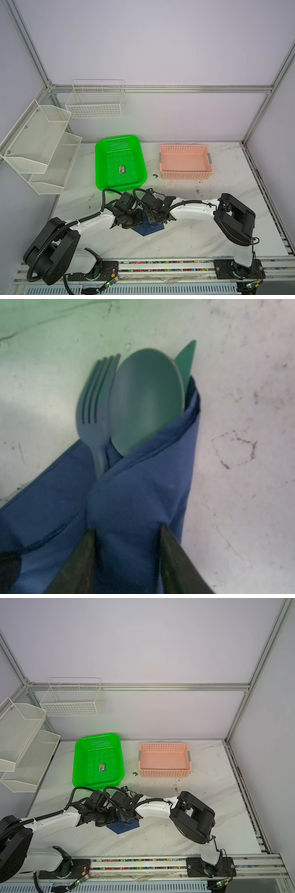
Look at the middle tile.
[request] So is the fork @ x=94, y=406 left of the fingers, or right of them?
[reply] Left.
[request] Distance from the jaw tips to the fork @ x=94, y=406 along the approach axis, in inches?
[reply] 0.9 inches.
